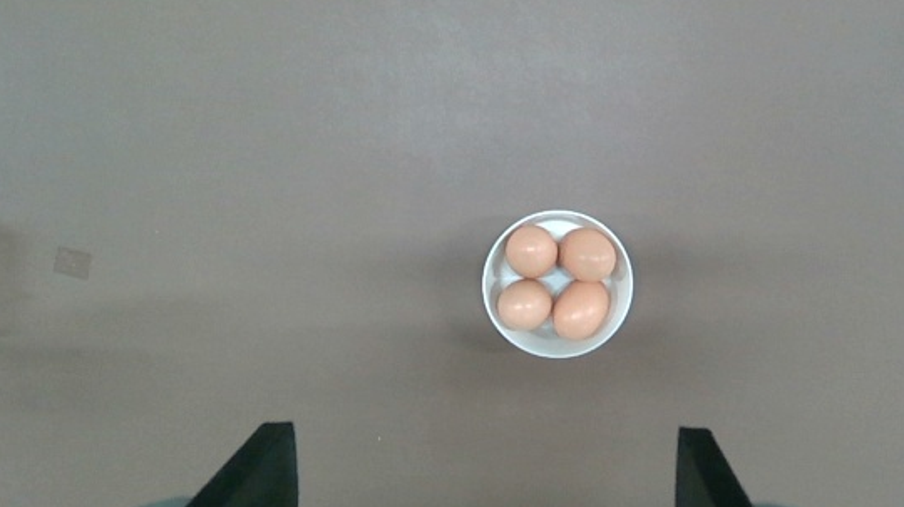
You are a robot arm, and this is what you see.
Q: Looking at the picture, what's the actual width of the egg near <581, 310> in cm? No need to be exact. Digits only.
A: 4
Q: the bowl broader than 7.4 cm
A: Yes.
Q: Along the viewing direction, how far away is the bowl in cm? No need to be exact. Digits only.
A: 53
